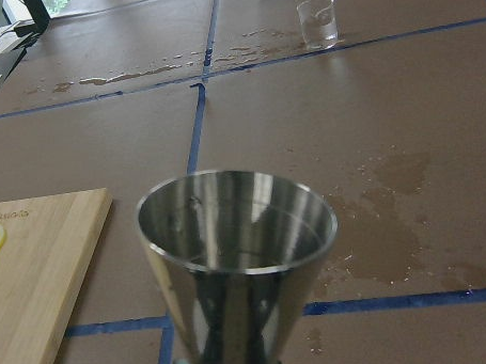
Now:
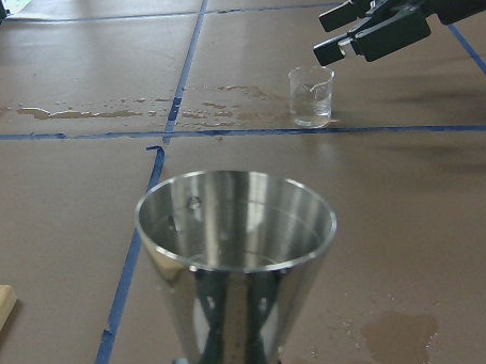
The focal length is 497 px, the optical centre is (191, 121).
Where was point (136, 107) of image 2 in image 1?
[175, 62]
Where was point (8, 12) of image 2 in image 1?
[51, 14]
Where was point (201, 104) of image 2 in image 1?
[229, 50]
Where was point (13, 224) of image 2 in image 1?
[97, 156]
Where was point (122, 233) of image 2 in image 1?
[182, 146]
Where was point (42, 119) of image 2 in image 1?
[101, 84]
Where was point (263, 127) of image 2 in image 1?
[283, 56]
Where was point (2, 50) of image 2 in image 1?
[55, 43]
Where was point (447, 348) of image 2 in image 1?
[437, 169]
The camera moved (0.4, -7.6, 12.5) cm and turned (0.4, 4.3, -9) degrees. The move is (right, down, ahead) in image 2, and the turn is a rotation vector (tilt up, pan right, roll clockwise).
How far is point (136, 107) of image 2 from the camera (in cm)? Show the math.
Match in image 1: (175, 62)
Lens distortion: small
Without the rotation = (175, 62) rotated by (-0.4, -4.3, 9) degrees = (147, 61)
Shift in y = 61 - 107 = -46 px
Pixels from centre = 61 - 121 = -60 px
Depth = (focal length * move down - pixels from centre * move ahead) / shift = (497 * (-7.6) - (-60) * 12.5) / (-46) = (-3777.2 - (-750)) / (-46) = -3027.2 / (-46) = 65.8 cm
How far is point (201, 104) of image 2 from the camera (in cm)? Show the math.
Match in image 1: (229, 50)
Lens distortion: small
Without the rotation = (229, 50) rotated by (-0.4, -4.3, 9) degrees = (202, 58)
Shift in y = 58 - 104 = -46 px
Pixels from centre = 58 - 121 = -63 px
Depth = (focal length * move down - pixels from centre * move ahead) / shift = (497 * (-7.6) - (-63) * 12.5) / (-46) = (-3777.2 - (-787.5)) / (-46) = -2989.7 / (-46) = 65.0 cm
